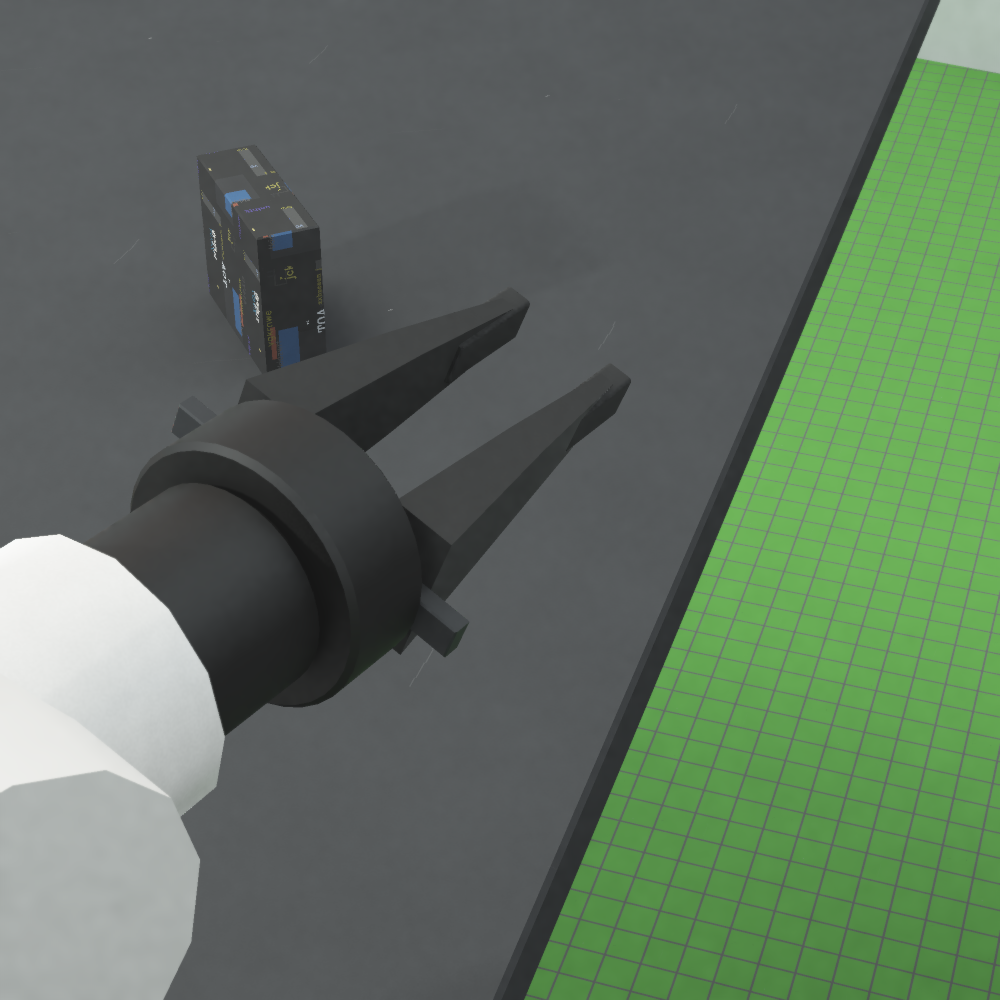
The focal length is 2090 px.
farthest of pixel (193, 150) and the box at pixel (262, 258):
Pixel (193, 150).
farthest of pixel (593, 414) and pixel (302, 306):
Pixel (302, 306).
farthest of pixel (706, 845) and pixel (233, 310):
Pixel (706, 845).
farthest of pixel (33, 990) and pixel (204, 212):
Pixel (204, 212).
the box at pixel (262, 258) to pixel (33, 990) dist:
53 cm.
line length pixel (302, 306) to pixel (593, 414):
35 cm.
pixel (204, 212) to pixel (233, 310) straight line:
5 cm.
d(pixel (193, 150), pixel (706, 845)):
100 cm.
